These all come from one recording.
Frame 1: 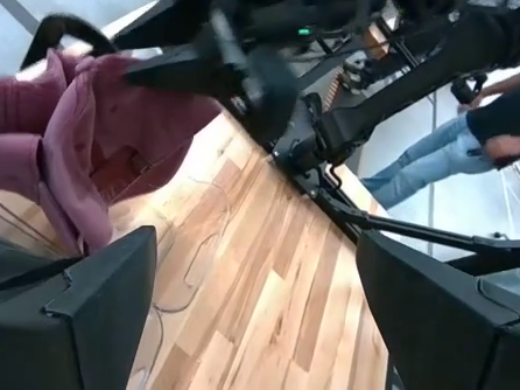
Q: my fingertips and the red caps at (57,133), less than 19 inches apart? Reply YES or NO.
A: YES.
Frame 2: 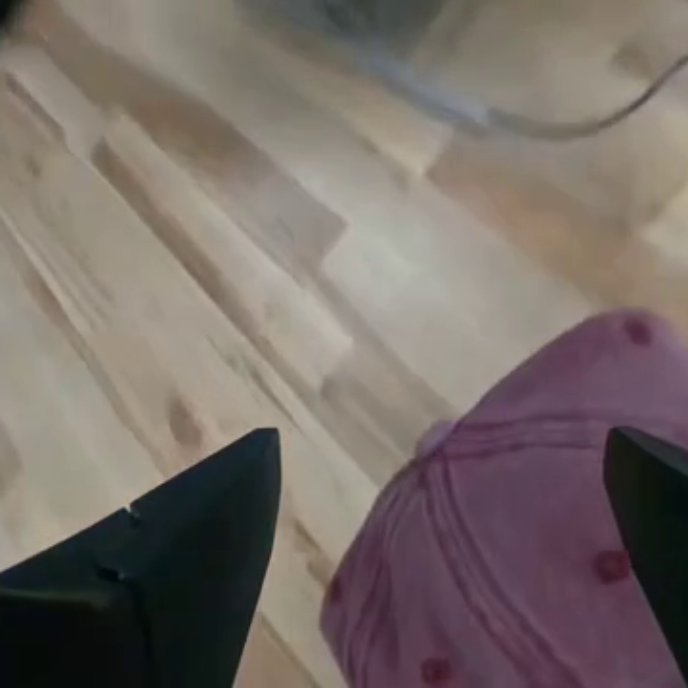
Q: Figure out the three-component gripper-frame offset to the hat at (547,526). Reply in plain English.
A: 1.2 inches right, 2.0 inches down and 1.8 inches forward from the fingertips.
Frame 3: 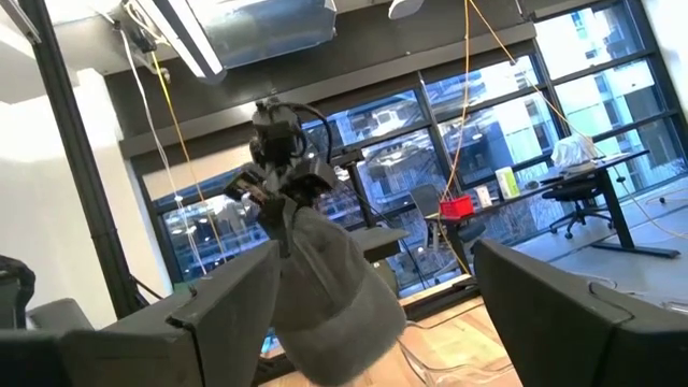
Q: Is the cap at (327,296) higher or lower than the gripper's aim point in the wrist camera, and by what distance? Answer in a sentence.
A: It's 8.3 inches down.
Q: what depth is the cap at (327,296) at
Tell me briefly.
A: Estimated at 16.8 inches.
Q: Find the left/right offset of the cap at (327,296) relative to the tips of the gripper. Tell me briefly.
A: 1.6 inches left, roughly.
